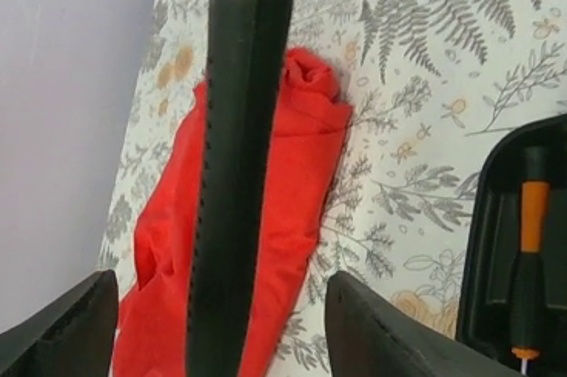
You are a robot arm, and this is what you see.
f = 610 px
Input: How far should the end effector advance along its axis to be level with the red cloth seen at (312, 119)?
Output: 0.222 metres
Input: Current distance from fingertips to the black ribbed handle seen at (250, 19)?
Output: 0.067 metres
Input: The gripper must shift which way to line up with the red cloth, left or right?
Output: Right
